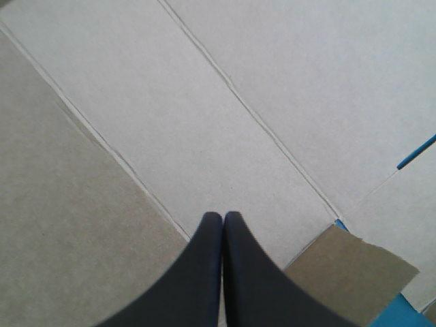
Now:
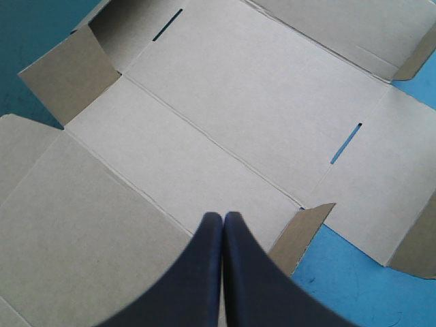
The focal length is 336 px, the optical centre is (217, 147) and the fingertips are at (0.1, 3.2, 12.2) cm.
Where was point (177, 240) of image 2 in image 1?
[159, 234]
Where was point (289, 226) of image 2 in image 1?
[314, 243]
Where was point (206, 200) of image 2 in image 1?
[209, 184]
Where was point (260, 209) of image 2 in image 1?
[282, 211]
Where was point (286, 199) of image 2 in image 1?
[321, 204]
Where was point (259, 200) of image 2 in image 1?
[283, 198]
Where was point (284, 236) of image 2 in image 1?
[306, 255]
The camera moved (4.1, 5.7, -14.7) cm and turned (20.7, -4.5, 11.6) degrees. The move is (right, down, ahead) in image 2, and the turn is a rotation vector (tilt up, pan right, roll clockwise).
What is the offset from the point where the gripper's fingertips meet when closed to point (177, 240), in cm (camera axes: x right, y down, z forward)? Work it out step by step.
In image 1: (159, 234)
Lens distortion: small
With the camera's turn undone = (159, 234) rotated by (-20.7, 4.5, -11.6) degrees = (213, 392)
Parallax in y = 392 − 240 = 152 px
Pixels from centre = 392 − 147 = 245 px
Depth = (focal length × move down − pixels from centre × move ahead) ÷ parallax = (336 × 5.7 − 245 × (-14.7)) ÷ 152 = (1915.2 − (-3601.5)) ÷ 152 = 5516.7 ÷ 152 = 36.3 cm
Right of the camera = (x − centre x) × depth ÷ focal length = (177 − 217) × 36.3 ÷ 336 = -4.3 cm
Down from the camera = (y − centre y) × depth ÷ focal length = (240 − 147) × 36.3 ÷ 336 = 10.0 cm
From the fingertips = (right, down, depth) − fingertips = (-4.3, 10.0, 36.3) − (0.1, 3.2, 12.2) = (-4.4, 6.8, 24.1) cm
Would closing now pinch that exact spot? no
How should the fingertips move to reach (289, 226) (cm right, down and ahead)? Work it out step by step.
In image 1: (314, 243)
Lens distortion: small
With the camera's turn undone = (314, 243) rotated by (-20.7, 4.5, -11.6) degrees = (400, 370)
Parallax in y = 370 − 226 = 144 px
Pixels from centre = 370 − 147 = 223 px
Depth = (focal length × move down − pixels from centre × move ahead) ÷ parallax = (336 × 5.7 − 223 × (-14.7)) ÷ 144 = (1915.2 − (-3278.1)) ÷ 144 = 5193.3 ÷ 144 = 36.1 cm
Right of the camera = (x − centre x) × depth ÷ focal length = (289 − 217) × 36.1 ÷ 336 = 7.7 cm
Down from the camera = (y − centre y) × depth ÷ focal length = (226 − 147) × 36.1 ÷ 336 = 8.5 cm
From the fingertips = (right, down, depth) − fingertips = (7.7, 8.5, 36.1) − (0.1, 3.2, 12.2) = (7.6, 5.3, 23.9) cm
Would closing now pinch that exact spot? no
